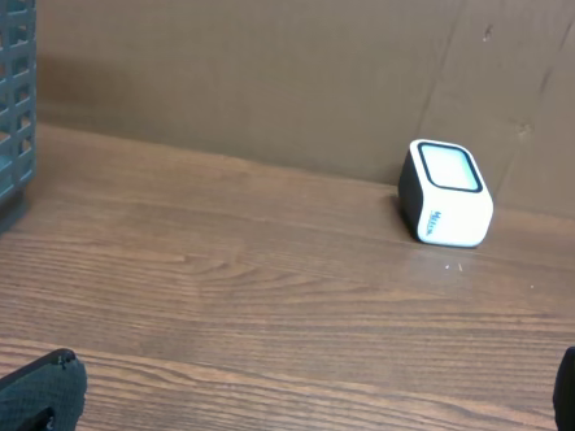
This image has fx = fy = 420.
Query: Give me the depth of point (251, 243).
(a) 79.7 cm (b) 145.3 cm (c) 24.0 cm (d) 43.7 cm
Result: d
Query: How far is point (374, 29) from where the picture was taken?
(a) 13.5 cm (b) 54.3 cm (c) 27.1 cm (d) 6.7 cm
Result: b
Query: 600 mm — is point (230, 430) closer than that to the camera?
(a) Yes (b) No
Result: a
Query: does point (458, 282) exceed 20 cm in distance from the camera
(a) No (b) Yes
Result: b
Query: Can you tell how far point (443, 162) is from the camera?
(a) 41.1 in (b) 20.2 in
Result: b
